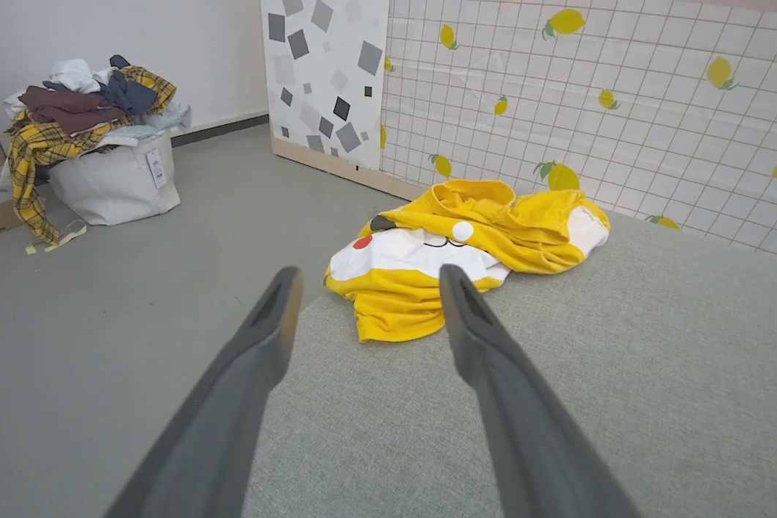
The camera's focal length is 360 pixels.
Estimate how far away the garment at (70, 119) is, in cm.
89.1
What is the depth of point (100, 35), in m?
1.26
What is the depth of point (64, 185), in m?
1.01
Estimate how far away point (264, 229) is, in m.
1.11
